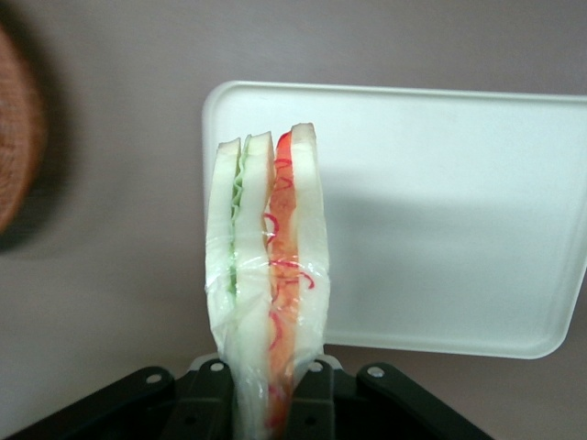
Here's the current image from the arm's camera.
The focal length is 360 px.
- Point to a wrapped sandwich.
= (268, 276)
